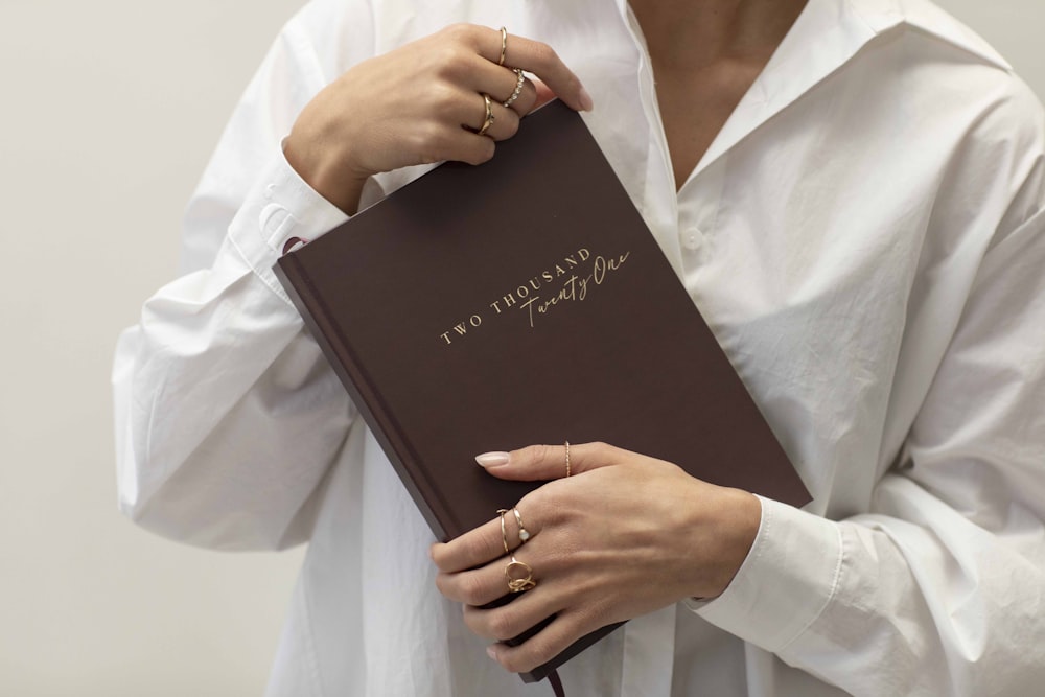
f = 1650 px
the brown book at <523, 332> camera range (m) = 0.75
